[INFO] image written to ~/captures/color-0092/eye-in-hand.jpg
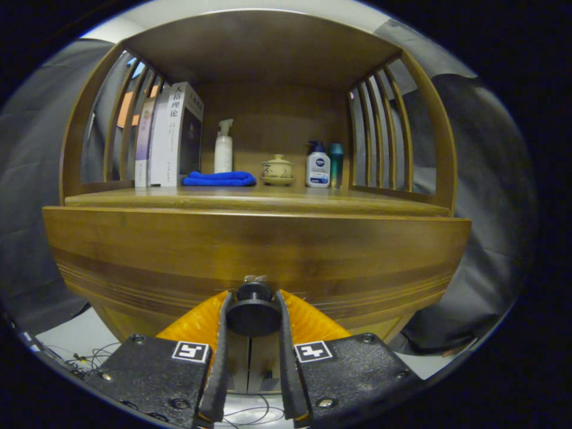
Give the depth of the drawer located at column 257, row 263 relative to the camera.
From where the picture was taken, the drawer located at column 257, row 263 is about 148mm away.

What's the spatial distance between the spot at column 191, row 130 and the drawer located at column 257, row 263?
In the real scene, the spot at column 191, row 130 and the drawer located at column 257, row 263 are separated by 395mm, point to point.

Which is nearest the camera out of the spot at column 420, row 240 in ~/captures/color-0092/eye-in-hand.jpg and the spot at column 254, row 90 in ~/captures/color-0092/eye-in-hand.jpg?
Checking the spot at column 420, row 240 in ~/captures/color-0092/eye-in-hand.jpg against the spot at column 254, row 90 in ~/captures/color-0092/eye-in-hand.jpg, the one with less depth is the spot at column 420, row 240 in ~/captures/color-0092/eye-in-hand.jpg.

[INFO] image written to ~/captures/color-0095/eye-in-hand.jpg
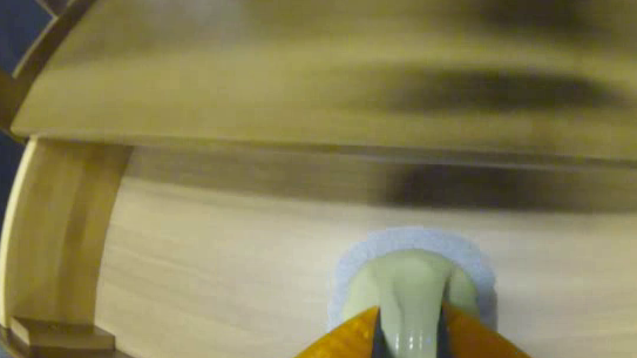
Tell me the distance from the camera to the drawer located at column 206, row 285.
By my estimate, the drawer located at column 206, row 285 is 252mm from the camera.

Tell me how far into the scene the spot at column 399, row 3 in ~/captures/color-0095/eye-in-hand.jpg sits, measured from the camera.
In camera coordinates, the spot at column 399, row 3 in ~/captures/color-0095/eye-in-hand.jpg has a depth of 169mm.

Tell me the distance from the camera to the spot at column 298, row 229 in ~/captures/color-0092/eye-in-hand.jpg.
The distance between the lens and the spot at column 298, row 229 in ~/captures/color-0092/eye-in-hand.jpg is 147mm.

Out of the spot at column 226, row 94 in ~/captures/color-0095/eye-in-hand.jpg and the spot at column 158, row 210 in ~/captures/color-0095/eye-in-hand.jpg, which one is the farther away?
Depth comparison of the spot at column 226, row 94 in ~/captures/color-0095/eye-in-hand.jpg and the spot at column 158, row 210 in ~/captures/color-0095/eye-in-hand.jpg: the farther is the spot at column 158, row 210 in ~/captures/color-0095/eye-in-hand.jpg.

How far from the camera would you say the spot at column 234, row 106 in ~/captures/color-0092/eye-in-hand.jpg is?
Relative to the camera, the spot at column 234, row 106 in ~/captures/color-0092/eye-in-hand.jpg sits at a depth of 449mm.

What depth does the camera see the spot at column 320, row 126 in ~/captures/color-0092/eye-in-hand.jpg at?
From where the picture was taken, the spot at column 320, row 126 in ~/captures/color-0092/eye-in-hand.jpg is about 496mm away.

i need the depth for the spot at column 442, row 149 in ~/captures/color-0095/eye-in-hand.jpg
The spot at column 442, row 149 in ~/captures/color-0095/eye-in-hand.jpg appears at a camera distance of 137mm.

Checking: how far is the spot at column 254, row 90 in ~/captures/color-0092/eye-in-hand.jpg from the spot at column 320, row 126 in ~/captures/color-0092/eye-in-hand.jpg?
In the real scene, the spot at column 254, row 90 in ~/captures/color-0092/eye-in-hand.jpg and the spot at column 320, row 126 in ~/captures/color-0092/eye-in-hand.jpg are separated by 224mm, point to point.

